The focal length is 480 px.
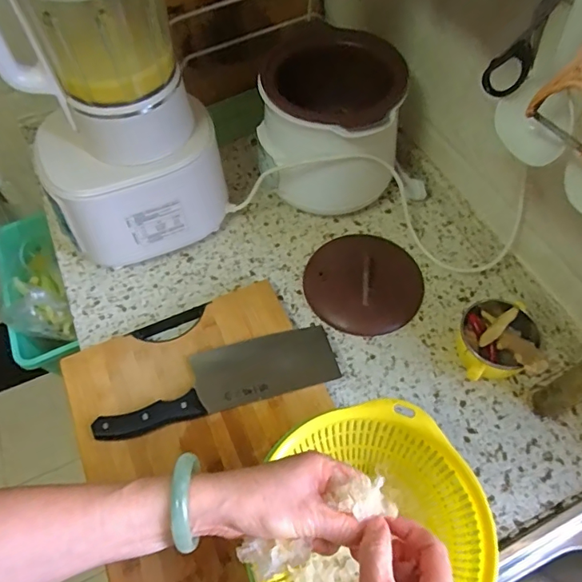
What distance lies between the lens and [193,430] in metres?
0.57

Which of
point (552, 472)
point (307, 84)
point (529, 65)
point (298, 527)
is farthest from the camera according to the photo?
point (307, 84)

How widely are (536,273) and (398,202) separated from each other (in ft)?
0.76

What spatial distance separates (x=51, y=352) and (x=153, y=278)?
0.19 metres

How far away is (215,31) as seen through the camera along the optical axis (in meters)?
0.81

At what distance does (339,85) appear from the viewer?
675mm

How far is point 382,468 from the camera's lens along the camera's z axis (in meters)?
0.51

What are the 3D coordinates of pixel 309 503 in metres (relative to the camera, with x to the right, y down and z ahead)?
(0.014, 0.153, 0.345)

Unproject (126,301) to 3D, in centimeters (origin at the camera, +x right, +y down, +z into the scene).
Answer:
(-23.6, 1.5, 68.7)

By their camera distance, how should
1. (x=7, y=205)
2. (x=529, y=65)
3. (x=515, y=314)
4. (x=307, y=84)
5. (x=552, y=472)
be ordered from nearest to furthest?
(x=529, y=65) → (x=552, y=472) → (x=515, y=314) → (x=307, y=84) → (x=7, y=205)

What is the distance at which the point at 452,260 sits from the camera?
720mm

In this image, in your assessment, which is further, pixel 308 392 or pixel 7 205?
pixel 7 205

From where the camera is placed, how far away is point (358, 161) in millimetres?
664

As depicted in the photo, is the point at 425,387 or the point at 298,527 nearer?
the point at 298,527

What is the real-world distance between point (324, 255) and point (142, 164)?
281 mm

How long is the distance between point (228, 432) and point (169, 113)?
1.284 ft

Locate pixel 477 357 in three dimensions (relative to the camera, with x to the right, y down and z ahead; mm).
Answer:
(228, 82, 585)

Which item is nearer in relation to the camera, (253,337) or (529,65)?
(529,65)

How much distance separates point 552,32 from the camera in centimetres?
35.3

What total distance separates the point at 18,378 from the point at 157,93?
1240 millimetres

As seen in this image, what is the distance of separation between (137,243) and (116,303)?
0.09 meters

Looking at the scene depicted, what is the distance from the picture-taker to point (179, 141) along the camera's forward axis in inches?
24.54

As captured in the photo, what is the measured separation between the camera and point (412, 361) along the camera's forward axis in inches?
24.91
